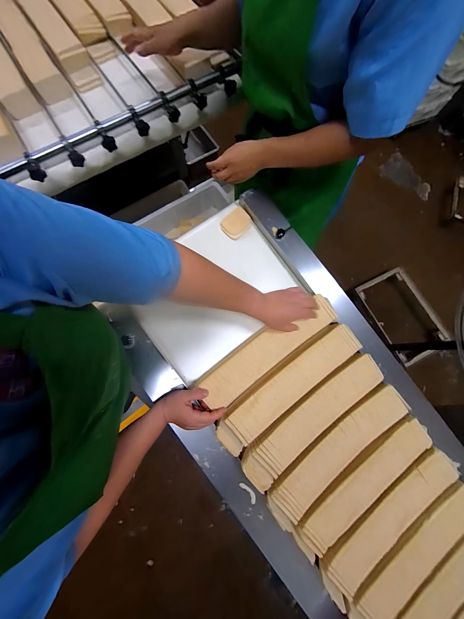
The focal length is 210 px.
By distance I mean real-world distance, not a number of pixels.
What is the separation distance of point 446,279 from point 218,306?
184.0 centimetres

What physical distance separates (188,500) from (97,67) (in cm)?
179.3

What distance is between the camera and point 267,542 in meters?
0.460

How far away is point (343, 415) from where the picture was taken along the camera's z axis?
19.45 inches

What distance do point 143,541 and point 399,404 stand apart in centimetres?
134.3

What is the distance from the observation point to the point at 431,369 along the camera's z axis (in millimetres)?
1341

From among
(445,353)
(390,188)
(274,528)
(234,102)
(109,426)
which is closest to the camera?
(109,426)

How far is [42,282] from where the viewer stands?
0.551ft

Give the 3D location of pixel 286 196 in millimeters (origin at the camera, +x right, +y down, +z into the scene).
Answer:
(156, -326, 618)

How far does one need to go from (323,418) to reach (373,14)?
645mm

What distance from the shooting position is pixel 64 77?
53.5 centimetres

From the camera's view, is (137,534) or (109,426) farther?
(137,534)

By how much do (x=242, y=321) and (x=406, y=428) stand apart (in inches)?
17.54

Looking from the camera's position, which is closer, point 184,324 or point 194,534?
point 184,324

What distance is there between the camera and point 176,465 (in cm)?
121.1

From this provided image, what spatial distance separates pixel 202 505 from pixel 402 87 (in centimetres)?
169.4

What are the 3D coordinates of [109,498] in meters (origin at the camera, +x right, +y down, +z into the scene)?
(-0.186, 0.285, 0.325)

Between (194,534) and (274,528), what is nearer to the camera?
(274,528)

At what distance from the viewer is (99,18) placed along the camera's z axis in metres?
0.555

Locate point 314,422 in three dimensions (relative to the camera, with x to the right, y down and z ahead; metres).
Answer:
(0.182, 0.249, 0.479)

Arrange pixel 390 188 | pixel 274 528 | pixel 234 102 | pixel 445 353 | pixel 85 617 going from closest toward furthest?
pixel 274 528, pixel 234 102, pixel 85 617, pixel 445 353, pixel 390 188

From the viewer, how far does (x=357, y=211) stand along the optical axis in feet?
5.725

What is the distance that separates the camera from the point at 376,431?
0.489 meters
